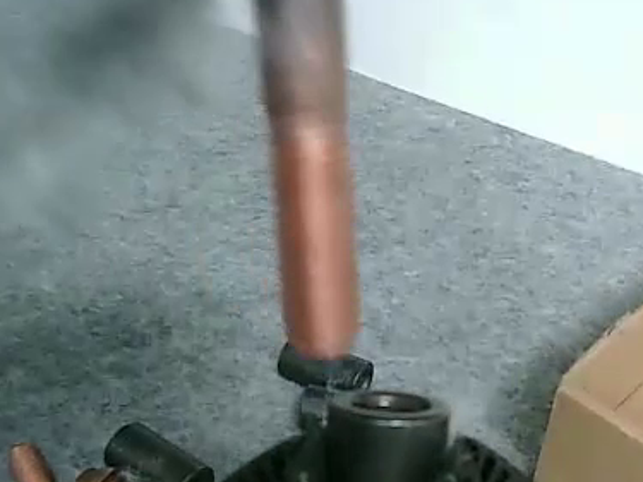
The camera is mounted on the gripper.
Give me the depth of point (477,100). Use centimeters.
About 52.6 cm from the camera.
Less than 4 cm between the lens and point (335,28)? Return a boolean.
False
Work out how far point (110,463) is from point (477,100). Use centimeters.
Around 35.6 cm.
What's farther from the viewpoint: point (110,463) or point (588,222)?
It's point (588,222).
How far from the camera would you say point (112,390) is? Use centimeters.
Roughly 30.5 cm from the viewpoint.
